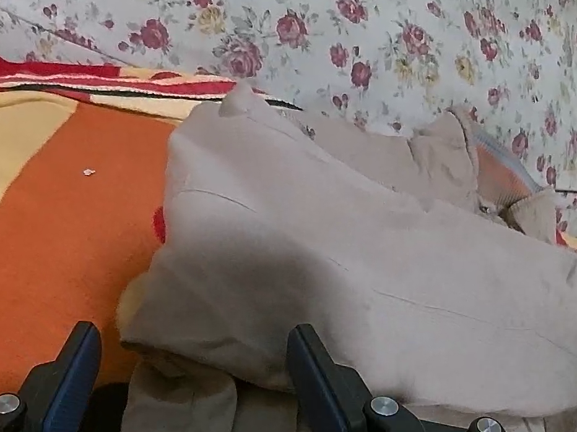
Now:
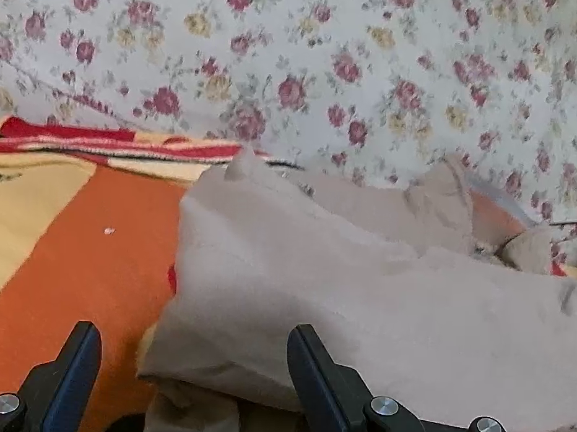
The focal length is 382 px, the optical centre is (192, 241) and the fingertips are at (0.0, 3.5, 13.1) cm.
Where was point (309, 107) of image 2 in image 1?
[310, 44]
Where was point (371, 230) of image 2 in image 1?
[375, 179]
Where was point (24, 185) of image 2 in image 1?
out of view
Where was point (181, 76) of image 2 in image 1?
[172, 7]
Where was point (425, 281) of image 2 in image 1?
[431, 237]
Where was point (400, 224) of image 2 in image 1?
[405, 175]
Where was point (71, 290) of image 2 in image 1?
[46, 240]
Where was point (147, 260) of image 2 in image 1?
[130, 204]
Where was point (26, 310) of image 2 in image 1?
out of view
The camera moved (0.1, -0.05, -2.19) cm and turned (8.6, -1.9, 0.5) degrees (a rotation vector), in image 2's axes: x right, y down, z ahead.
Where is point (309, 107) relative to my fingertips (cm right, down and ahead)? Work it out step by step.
Same point in image 1: (310, 44)
Lens distortion: too large to triangulate
Depth: about 30.9 cm
Right of the camera: about 10.3 cm
Down from the camera: about -11.8 cm
From the fingertips = (right, down, depth) - fingertips = (10.3, -11.8, 30.9) - (0.0, 3.5, 13.1) = (10.3, -15.3, 17.8) cm
Between the fingers? no
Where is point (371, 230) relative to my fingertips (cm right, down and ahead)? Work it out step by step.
Same point in image 1: (375, 179)
Lens distortion: too large to triangulate
Depth: about 25.2 cm
Right of the camera: about 12.8 cm
Down from the camera: about -0.8 cm
From the fingertips = (right, down, depth) - fingertips = (12.8, -0.8, 25.2) - (0.0, 3.5, 13.1) = (12.8, -4.3, 12.1) cm
Between the fingers? no
